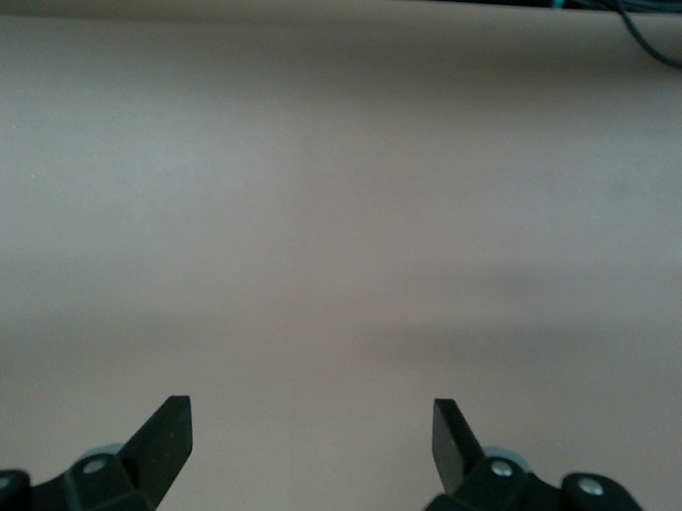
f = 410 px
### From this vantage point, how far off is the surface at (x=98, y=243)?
0.508 meters

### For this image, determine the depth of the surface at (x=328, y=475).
0.537 meters

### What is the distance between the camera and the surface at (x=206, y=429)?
0.532 meters

